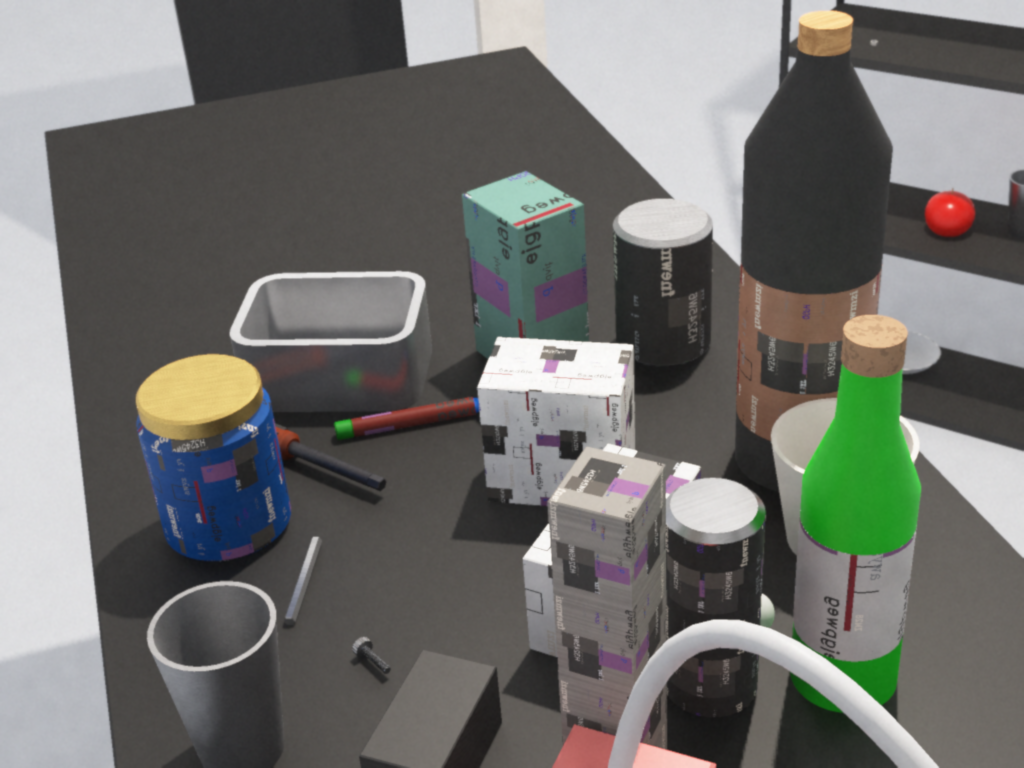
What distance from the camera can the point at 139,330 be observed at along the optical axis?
1179 millimetres

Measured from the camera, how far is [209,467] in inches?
34.51

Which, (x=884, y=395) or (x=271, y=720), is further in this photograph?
(x=271, y=720)

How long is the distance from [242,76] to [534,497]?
5.692 ft

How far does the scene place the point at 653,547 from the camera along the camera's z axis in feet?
2.164

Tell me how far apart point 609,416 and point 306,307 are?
0.333 m

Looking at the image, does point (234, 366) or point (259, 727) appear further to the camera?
point (234, 366)

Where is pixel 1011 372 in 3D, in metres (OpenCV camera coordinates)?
(0.900, -0.021, 2.547)

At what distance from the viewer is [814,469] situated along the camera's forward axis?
72.3 cm

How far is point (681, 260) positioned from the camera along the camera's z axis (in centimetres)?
102.8

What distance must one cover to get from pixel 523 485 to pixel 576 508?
0.317 meters

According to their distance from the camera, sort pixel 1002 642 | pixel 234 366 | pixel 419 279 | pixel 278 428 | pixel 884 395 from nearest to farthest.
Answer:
pixel 884 395 → pixel 1002 642 → pixel 234 366 → pixel 278 428 → pixel 419 279

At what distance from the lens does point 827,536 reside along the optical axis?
2.374ft

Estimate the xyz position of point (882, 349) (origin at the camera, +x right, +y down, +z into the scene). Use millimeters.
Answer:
(175, -16, 668)

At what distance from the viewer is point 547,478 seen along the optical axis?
93.8 cm

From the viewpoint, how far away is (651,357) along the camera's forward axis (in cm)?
107.6

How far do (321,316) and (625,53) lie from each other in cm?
304.3
